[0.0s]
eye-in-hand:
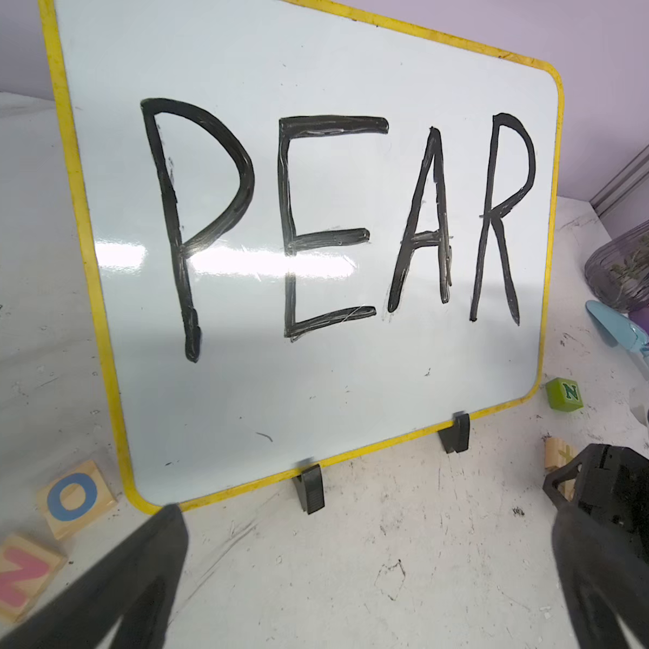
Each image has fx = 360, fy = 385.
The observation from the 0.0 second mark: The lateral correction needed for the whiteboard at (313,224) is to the left.
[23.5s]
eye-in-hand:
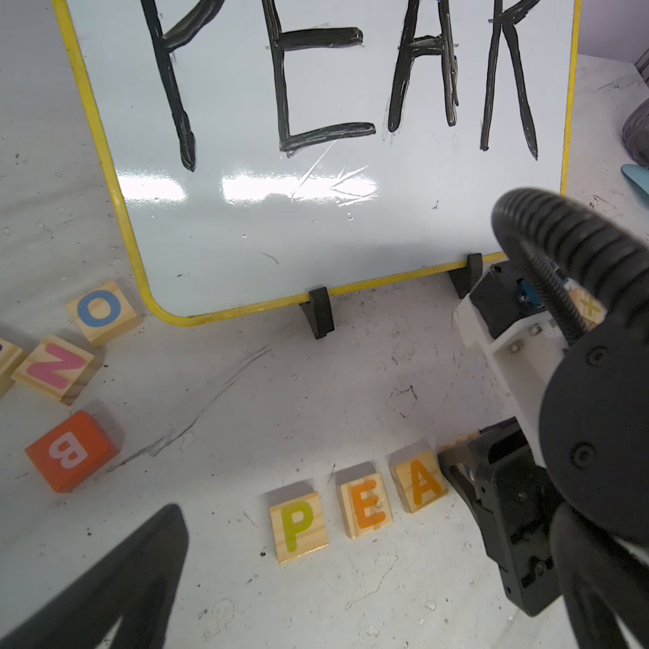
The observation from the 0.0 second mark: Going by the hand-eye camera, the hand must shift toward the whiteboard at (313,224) up.
